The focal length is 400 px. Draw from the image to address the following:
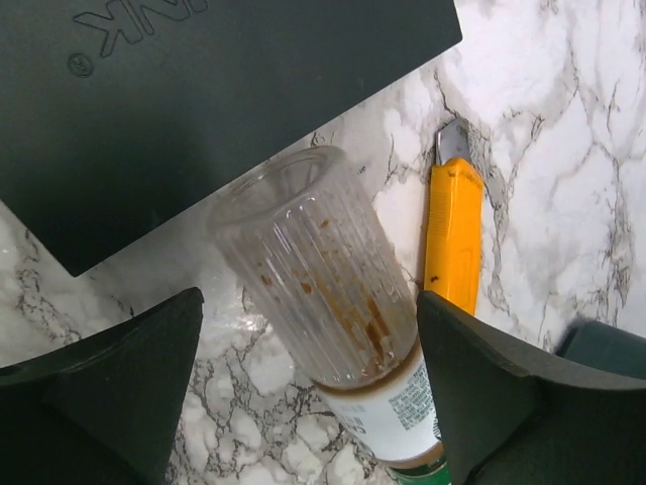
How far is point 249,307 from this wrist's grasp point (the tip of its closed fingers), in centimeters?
3.3

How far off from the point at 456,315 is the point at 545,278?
18.7cm

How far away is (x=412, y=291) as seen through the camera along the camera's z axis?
20.8 centimetres

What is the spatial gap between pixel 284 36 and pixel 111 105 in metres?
0.05

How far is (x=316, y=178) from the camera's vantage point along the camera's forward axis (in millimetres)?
120

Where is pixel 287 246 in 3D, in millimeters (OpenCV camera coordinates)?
(-12, 0, 119)

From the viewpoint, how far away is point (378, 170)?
0.587 feet

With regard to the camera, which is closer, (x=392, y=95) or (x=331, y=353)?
(x=331, y=353)

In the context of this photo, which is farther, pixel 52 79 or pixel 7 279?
pixel 7 279

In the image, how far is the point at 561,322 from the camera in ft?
0.94

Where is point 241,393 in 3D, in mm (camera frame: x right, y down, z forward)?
(-38, 66, 177)

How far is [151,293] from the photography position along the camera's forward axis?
0.15 metres

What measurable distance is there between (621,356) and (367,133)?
0.739 ft

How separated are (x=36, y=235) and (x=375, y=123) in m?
0.13

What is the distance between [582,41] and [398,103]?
0.430 feet

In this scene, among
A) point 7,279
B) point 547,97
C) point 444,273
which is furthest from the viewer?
point 547,97

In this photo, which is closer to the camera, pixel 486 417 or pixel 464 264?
pixel 486 417

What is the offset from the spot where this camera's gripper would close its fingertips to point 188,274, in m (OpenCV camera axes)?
(-0.046, -0.008, 0.003)

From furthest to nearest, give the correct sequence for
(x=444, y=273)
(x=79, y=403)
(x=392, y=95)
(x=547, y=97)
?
(x=547, y=97) > (x=444, y=273) > (x=392, y=95) > (x=79, y=403)

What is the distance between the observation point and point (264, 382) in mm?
181

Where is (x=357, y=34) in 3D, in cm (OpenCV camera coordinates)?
(1.0, -7.0, 13.0)

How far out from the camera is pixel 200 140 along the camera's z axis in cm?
11.8

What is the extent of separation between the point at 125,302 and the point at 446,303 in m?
0.11

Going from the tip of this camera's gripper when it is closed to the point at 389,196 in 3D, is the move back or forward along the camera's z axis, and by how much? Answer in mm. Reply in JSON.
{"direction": "forward", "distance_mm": 37}

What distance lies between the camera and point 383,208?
18.6 cm

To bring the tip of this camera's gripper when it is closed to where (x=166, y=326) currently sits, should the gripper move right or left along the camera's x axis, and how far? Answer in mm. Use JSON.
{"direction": "left", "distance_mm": 39}

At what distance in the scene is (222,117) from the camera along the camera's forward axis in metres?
0.12
